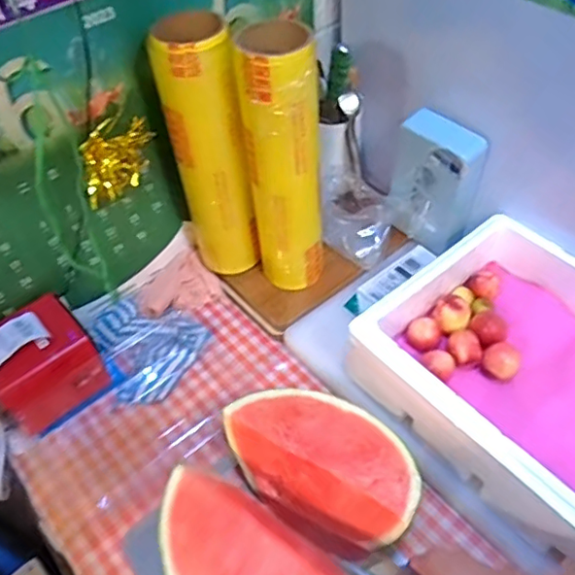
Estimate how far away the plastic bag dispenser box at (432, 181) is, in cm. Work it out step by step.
Opposite edges: (451, 119), (414, 240)
Actual size ≈ 17.9 cm
Apparent size = sqrt((451 - 414)^2 + (240 - 119)^2) = 127 px
Focal length ≈ 570 px
Distance from the camera = focal length * actual size / apparent size = 570 * 17.9 / 127 = 80.3 cm
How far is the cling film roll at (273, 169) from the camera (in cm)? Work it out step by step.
Opposite edges: (269, 19), (295, 291)
Actual size ≈ 35.0 cm
Apparent size = sqrt((295 - 269)^2 + (291 - 19)^2) = 273 px
Distance from the camera = focal length * actual size / apparent size = 570 * 35.0 / 273 = 73.1 cm
